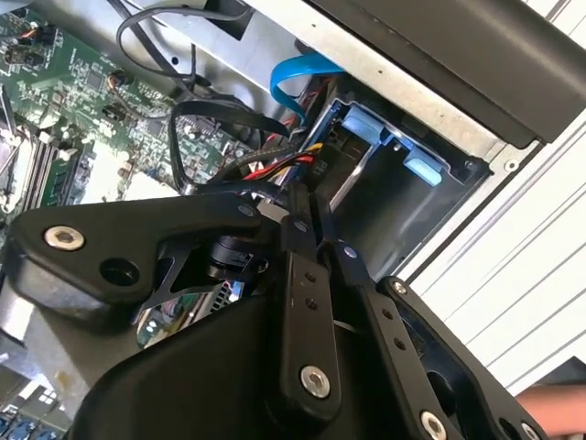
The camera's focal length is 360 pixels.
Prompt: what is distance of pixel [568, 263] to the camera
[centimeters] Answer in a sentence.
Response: From the viewpoint of this photo, pixel [568, 263] is 32.9 cm away.

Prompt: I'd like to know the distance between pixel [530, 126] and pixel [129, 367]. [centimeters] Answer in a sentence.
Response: The distance of pixel [530, 126] from pixel [129, 367] is about 14.1 cm.

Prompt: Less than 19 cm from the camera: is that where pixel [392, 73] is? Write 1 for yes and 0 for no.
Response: 1

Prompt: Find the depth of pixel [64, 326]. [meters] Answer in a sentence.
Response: The distance between the lens and pixel [64, 326] is 0.066 m.

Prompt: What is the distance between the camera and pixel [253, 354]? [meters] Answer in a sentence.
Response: In this image, the depth of pixel [253, 354] is roughly 0.074 m.

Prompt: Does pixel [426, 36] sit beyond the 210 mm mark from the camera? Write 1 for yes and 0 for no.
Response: 0

